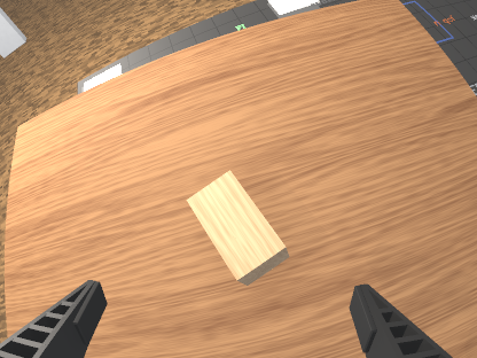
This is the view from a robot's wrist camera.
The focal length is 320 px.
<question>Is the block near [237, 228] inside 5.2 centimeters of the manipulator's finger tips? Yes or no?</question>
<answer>no</answer>
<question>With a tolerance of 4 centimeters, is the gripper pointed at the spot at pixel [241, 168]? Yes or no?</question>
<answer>yes</answer>
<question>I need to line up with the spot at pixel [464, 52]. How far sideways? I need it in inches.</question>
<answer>10.4 inches right.</answer>
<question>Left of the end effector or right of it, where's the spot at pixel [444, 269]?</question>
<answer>Confirmed: right.</answer>
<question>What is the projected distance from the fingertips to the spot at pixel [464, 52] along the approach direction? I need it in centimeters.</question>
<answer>About 25.1 centimeters.</answer>
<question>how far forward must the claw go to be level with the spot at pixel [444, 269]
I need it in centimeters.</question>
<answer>That'd be 8.7 centimeters.</answer>
